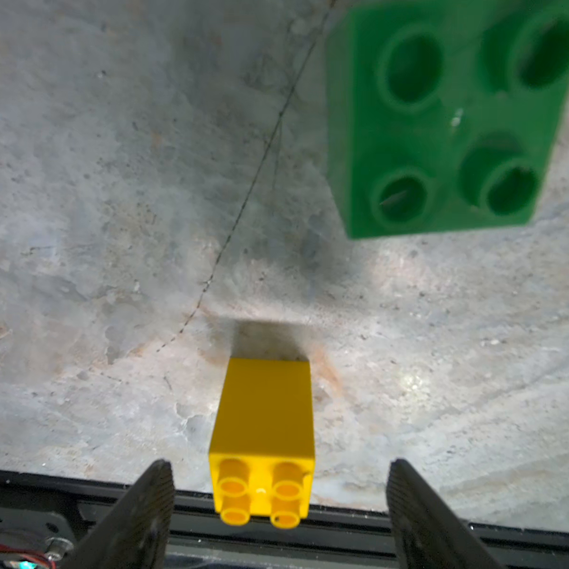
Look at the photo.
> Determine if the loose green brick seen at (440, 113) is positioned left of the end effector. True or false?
False.
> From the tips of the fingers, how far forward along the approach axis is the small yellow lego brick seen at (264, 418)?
About 1.1 centimeters.
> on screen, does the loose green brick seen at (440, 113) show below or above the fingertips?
Above.
